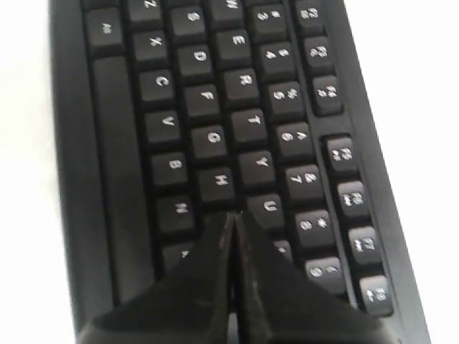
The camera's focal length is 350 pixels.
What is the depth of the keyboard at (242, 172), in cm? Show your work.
Actual size ≈ 14.4 cm
Edges: (59, 172), (385, 172)
Size in pixels = 385 − 59 = 326 px
Distance = focal length × actual size ÷ size in pixels = 350 × 14.4 ÷ 326 = 15.5 cm
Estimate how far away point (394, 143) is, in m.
0.175
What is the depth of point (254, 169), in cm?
15.2
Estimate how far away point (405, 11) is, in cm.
18.7
